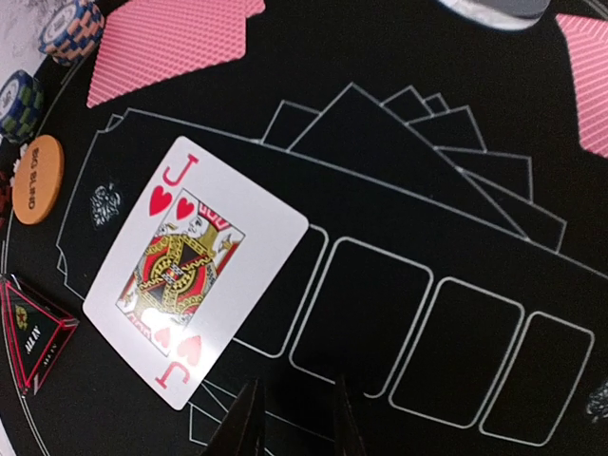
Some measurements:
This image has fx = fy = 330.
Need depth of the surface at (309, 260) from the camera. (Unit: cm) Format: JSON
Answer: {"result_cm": 10.4}
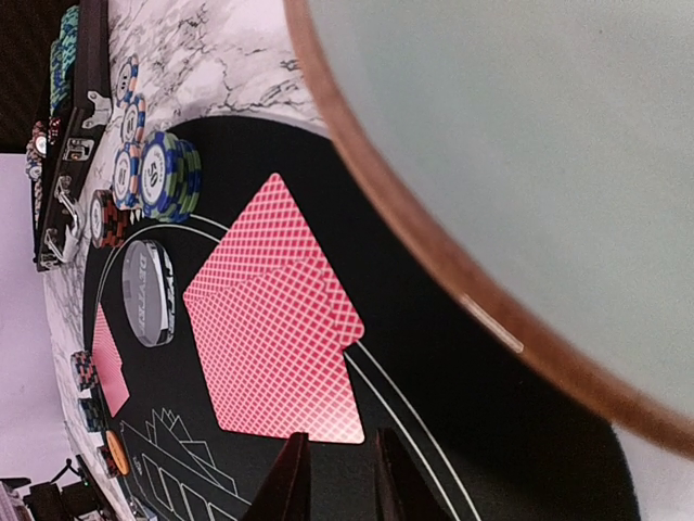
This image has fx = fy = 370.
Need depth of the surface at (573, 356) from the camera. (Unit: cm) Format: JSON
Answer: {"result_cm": 7.3}
